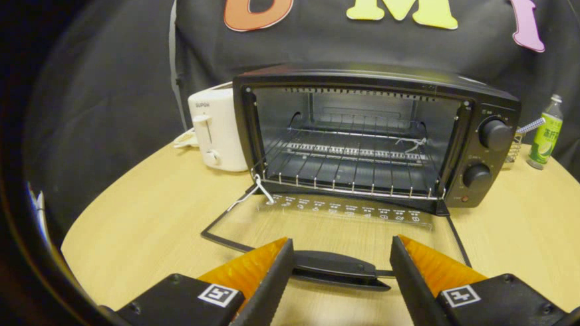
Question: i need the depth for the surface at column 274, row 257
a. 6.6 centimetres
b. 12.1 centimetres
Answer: b.

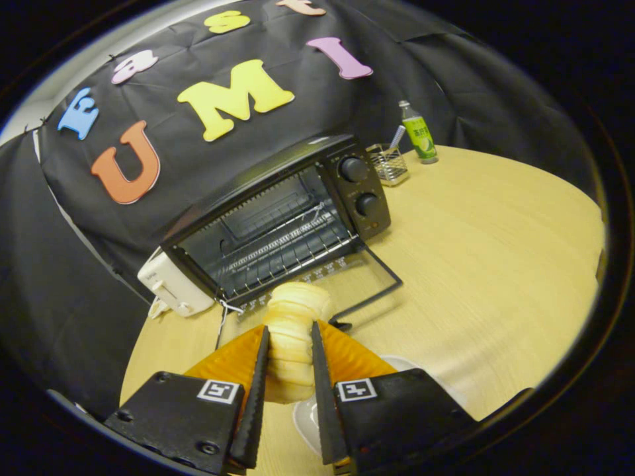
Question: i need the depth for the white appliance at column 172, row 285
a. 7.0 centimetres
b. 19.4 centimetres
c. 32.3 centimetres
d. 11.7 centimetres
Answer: c.

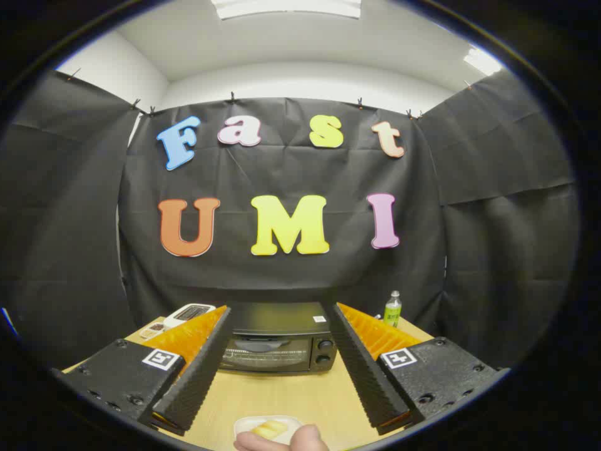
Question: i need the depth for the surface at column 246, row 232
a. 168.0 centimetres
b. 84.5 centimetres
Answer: b.

